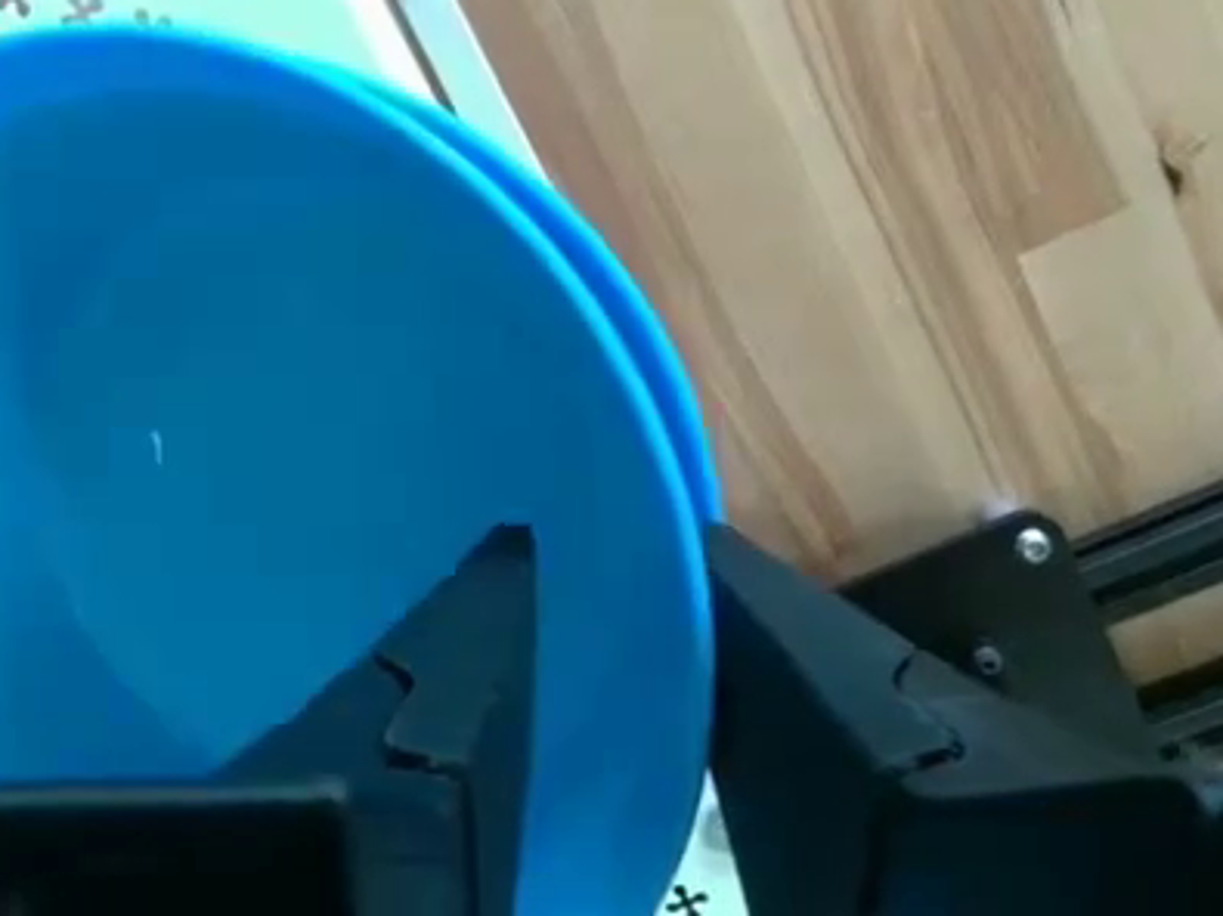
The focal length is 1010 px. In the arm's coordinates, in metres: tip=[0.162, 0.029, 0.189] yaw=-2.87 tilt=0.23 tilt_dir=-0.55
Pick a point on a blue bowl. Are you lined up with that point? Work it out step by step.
Blue bowl: at (171, 345)
Where the gripper would land: (664, 324)
Error right in the image: about -0.057 m
Error up in the image: about 0.021 m, ignoring height (the point only appears below the landing spot because of the viewpoint)
Image right, in the arm's axes = (cos(yaw), sin(yaw)) = (cos(-2.87), sin(-2.87)) = (-0.963, -0.268)
Image up, in the arm's axes = (-sin(yaw), cos(yaw)) = (0.268, -0.963)
Move = error right * image right + error up * image up = -0.057 * (-0.963, -0.268) + 0.021 * (0.268, -0.963) = (0.061, -0.005) m
New position = tip + move = (0.162, 0.029) + (0.061, -0.005) = (0.223, 0.024) m
Length of the move = sqrt(0.061^2 + (-0.005)^2) = 0.061 m
Lined up (within 0.02 m)? 0.061 >= 0.02, so no
